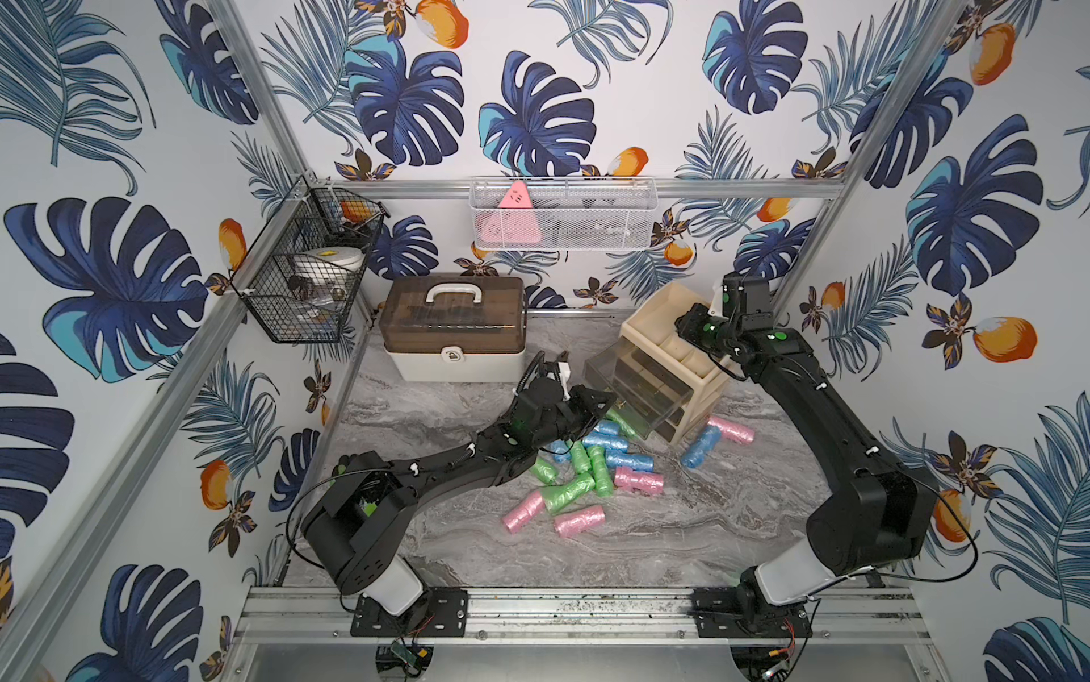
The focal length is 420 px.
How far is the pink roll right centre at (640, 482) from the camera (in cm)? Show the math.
Edge pixels: (614, 478), (665, 485)
True size ≈ 10.8 cm
Apparent size = sqrt((665 - 614)^2 + (485 - 478)^2) = 51 px
Depth = focal length * true size / apparent size = 420 * 10.8 / 51 = 88.9 cm
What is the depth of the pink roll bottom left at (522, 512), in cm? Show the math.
Edge pixels: (503, 528), (542, 495)
True size ≈ 9.8 cm
Apparent size = sqrt((542 - 503)^2 + (528 - 495)^2) = 51 px
Depth = focal length * true size / apparent size = 420 * 9.8 / 51 = 80.7 cm
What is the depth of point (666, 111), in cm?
84.6
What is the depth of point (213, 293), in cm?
69.9
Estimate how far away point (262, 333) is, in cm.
78.1
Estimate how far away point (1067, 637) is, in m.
0.538
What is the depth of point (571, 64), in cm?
78.2
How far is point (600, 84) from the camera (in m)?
0.807
